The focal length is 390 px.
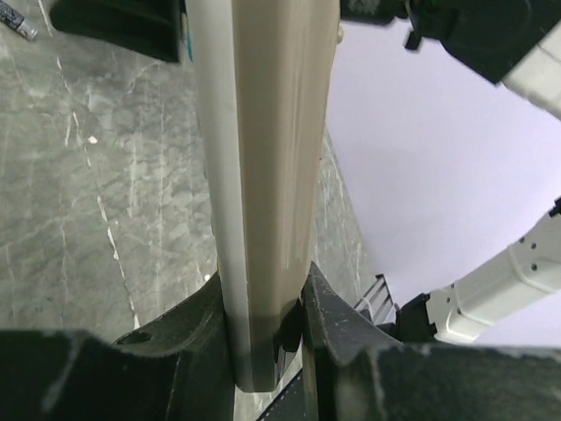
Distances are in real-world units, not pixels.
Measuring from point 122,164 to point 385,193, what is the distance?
61.4 centimetres

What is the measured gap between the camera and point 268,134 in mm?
61

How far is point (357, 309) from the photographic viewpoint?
0.63m

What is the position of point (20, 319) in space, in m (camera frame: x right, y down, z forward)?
(-0.136, 0.057, 0.201)

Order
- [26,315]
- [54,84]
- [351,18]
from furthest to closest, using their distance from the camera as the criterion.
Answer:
1. [54,84]
2. [351,18]
3. [26,315]

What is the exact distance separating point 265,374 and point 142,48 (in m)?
0.21

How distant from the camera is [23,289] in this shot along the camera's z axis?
0.21m

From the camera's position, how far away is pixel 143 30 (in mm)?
229

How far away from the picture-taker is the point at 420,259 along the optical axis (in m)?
0.79

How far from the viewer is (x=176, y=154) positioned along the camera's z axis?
353 millimetres

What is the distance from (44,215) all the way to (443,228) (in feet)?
2.33

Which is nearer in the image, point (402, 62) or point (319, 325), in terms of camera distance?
point (319, 325)

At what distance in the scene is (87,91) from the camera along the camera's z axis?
287mm

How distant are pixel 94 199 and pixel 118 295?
0.07 metres

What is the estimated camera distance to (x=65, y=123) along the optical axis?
0.26 meters

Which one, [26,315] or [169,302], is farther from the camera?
[169,302]

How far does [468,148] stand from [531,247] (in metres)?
0.39

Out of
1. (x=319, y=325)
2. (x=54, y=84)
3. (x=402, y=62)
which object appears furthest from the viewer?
(x=402, y=62)

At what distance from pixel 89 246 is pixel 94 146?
0.07m

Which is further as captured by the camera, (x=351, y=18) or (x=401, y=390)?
(x=351, y=18)

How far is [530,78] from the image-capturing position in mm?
234

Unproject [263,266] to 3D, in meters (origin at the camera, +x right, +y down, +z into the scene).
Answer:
(-0.003, 0.012, 0.080)

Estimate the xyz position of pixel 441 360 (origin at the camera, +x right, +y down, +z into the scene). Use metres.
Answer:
(0.013, 0.012, 0.031)
